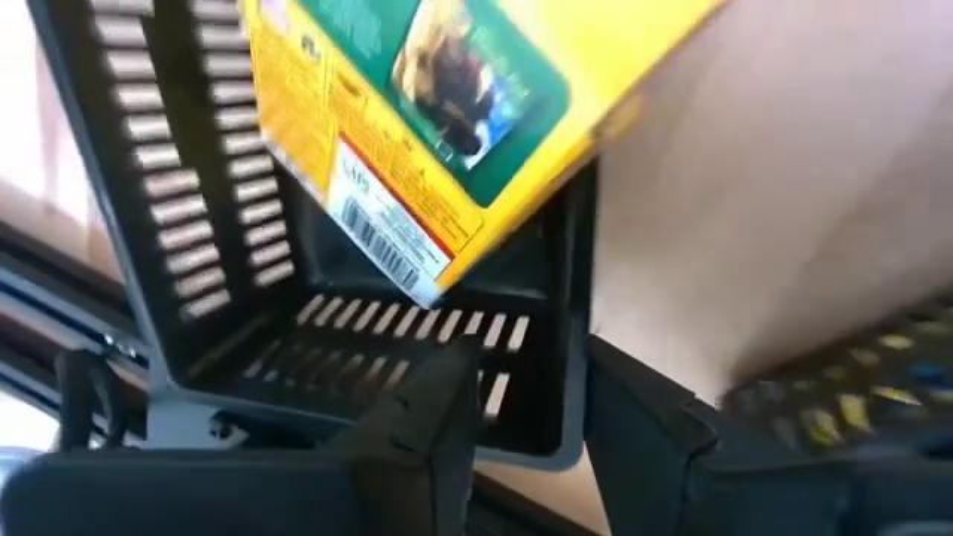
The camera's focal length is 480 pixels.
Is the black slotted plastic basket located at (286, 332) beyond where the jaws end up after a 5 centimetres advance along their pointing direction? Answer yes or no.
no
Would you need to slide right to line up with the black slotted plastic basket located at (286, 332)? Answer yes or no.
no
depth of the yellow card box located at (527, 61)
6.5 centimetres
Up or down, and how much, to bring the fingers in line with the yellow card box in the wrist camera picture?
6.0 centimetres up
